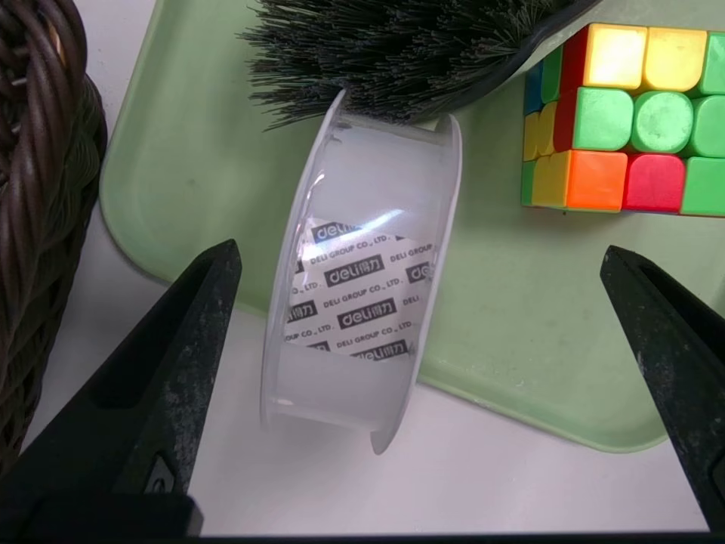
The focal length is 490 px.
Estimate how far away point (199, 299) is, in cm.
9.8
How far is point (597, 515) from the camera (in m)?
0.234
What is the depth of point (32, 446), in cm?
6.7
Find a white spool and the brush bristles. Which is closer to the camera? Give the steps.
White spool: pixel (357, 287), depth ≈ 11.3 cm
Brush bristles: pixel (388, 53), depth ≈ 13.5 cm
Comparison: 11.3 < 13.5
Closer: white spool
